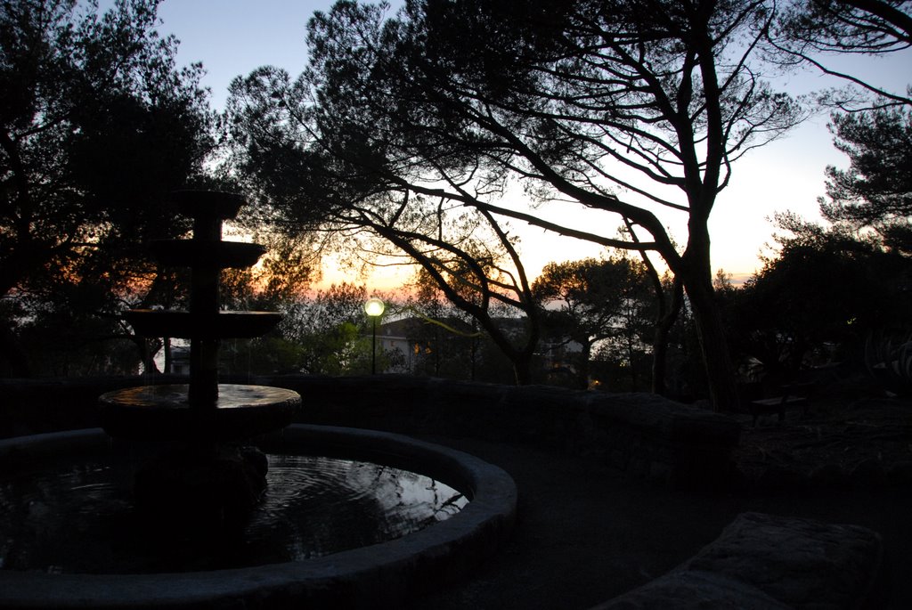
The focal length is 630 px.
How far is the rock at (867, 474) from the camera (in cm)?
444.1
